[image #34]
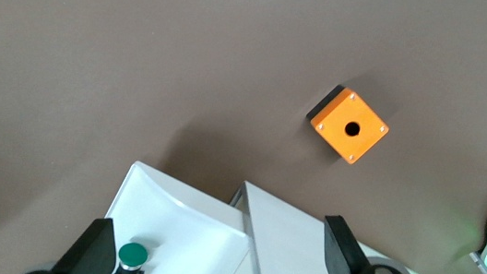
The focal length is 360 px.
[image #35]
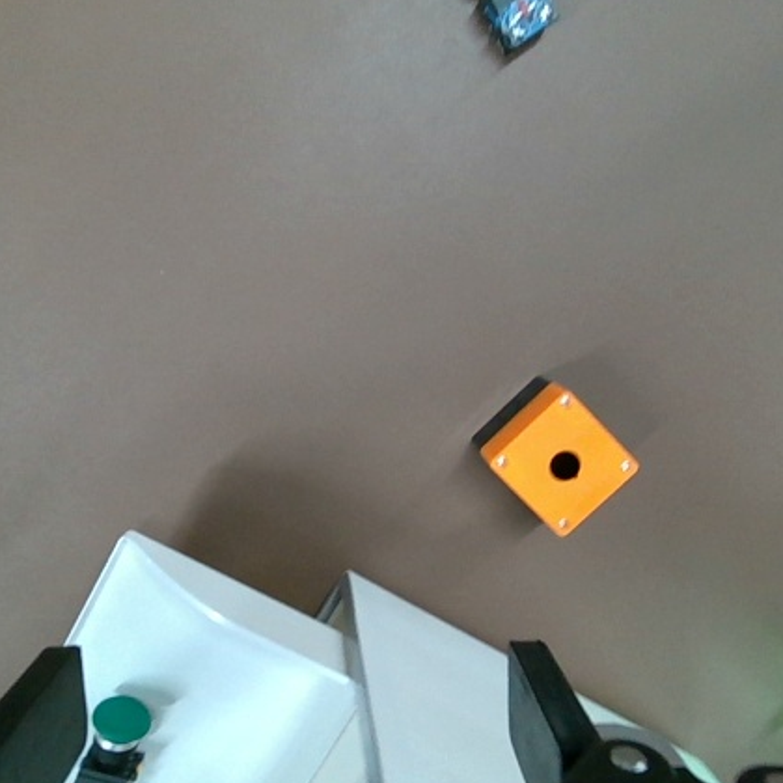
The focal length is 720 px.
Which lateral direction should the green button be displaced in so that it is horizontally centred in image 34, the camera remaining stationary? right
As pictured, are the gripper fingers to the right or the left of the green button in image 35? right
